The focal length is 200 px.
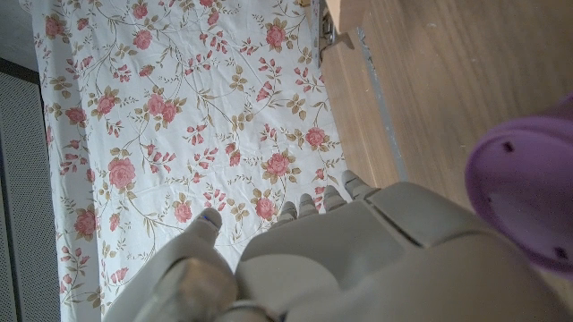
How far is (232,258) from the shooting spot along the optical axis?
1.668 feet

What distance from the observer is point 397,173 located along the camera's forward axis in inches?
9.80

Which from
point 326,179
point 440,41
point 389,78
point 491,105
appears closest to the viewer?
point 491,105

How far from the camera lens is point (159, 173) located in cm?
55.2

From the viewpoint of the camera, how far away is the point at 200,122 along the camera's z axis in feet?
1.828

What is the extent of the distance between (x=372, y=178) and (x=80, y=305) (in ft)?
2.582

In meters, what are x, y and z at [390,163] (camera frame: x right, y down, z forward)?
(0.141, -0.004, 0.257)

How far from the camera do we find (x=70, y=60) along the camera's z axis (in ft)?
2.124

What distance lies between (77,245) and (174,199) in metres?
0.301

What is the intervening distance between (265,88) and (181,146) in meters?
0.276

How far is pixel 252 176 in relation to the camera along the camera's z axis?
20.67 inches

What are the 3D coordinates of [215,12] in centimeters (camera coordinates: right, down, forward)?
(-19.7, -41.6, 58.8)

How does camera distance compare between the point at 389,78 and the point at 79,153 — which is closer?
the point at 389,78

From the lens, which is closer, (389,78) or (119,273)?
(389,78)

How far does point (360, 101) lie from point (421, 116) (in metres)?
0.142

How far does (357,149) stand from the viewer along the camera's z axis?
381 mm

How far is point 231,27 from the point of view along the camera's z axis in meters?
0.576

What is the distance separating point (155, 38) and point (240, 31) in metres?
0.269

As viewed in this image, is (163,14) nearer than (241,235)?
No

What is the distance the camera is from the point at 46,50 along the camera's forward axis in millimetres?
626

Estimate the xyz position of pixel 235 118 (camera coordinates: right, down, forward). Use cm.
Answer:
(-12.6, -12.0, 54.6)

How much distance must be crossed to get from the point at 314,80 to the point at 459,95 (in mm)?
434

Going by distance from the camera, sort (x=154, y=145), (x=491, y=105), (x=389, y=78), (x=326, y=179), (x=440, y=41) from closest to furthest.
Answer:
(x=491, y=105), (x=440, y=41), (x=389, y=78), (x=326, y=179), (x=154, y=145)
